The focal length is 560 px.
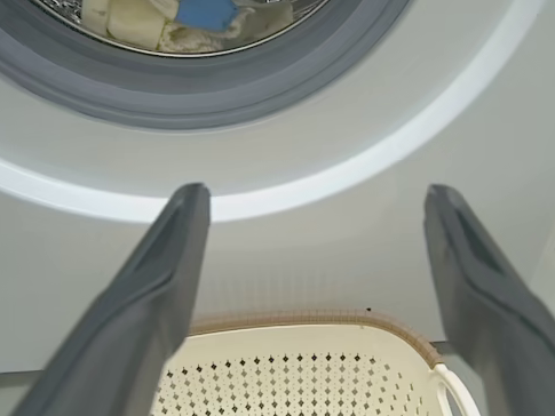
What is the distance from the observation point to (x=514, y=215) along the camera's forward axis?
17.48 inches

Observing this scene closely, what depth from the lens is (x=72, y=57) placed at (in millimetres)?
377

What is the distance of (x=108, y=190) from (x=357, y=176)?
0.617ft

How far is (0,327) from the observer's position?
1.718 feet

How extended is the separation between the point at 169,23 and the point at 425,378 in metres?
0.340

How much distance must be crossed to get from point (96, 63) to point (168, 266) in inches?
13.14

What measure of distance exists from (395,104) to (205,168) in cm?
14.8

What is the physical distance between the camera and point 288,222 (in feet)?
1.443

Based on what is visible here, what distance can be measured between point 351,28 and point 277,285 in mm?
240

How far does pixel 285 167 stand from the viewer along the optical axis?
423 millimetres

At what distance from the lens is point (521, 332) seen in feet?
0.231

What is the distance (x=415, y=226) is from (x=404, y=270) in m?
0.055

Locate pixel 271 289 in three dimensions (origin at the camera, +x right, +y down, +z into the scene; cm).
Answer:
(-0.4, 6.9, 49.8)

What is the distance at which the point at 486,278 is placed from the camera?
0.077 metres

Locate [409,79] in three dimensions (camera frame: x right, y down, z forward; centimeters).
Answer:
(9.0, -8.7, 36.9)

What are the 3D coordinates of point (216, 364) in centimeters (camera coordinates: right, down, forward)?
(-4.9, 12.7, 49.1)

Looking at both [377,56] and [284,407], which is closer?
[377,56]

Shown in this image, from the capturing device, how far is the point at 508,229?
45.6 centimetres

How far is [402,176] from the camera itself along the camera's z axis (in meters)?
0.409

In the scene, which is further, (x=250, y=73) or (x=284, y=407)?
(x=284, y=407)
